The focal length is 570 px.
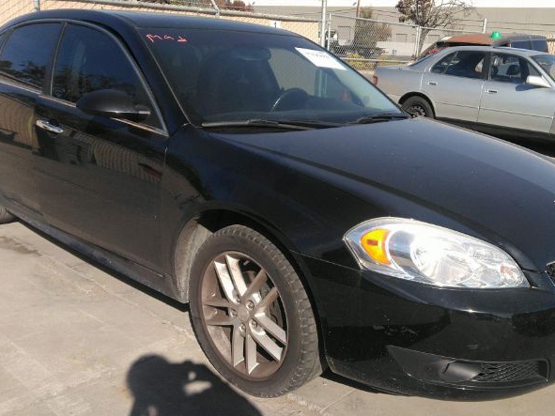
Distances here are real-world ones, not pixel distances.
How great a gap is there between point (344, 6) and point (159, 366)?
66583mm

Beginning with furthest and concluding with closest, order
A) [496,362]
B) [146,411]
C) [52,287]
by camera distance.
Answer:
[52,287] > [146,411] > [496,362]

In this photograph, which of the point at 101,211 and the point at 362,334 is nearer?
the point at 362,334

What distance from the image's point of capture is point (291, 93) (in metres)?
3.29

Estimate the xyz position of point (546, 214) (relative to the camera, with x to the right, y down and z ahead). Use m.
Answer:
(1.15, 0.03, 2.38)

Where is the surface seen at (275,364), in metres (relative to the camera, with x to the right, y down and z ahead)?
(-0.01, 0.68, 2.47)

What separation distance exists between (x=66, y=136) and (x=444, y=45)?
14.7 meters

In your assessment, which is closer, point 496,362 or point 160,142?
point 496,362

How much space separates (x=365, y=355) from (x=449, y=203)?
69cm

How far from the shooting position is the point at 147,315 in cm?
330

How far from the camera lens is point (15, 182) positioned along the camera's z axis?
391cm

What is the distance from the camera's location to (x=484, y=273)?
6.76ft

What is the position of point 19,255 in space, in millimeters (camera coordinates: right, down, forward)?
(-1833, 341, 4139)

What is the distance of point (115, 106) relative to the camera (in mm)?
2801

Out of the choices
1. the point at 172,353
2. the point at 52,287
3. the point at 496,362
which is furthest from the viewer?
the point at 52,287

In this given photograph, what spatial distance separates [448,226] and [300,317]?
0.68 metres

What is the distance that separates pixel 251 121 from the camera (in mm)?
2882

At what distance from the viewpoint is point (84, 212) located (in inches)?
130

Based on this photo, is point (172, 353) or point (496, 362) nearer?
point (496, 362)

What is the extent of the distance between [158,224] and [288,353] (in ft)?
3.11

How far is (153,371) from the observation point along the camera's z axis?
9.05 ft

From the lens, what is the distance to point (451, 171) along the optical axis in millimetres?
2599

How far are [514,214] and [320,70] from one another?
1779mm
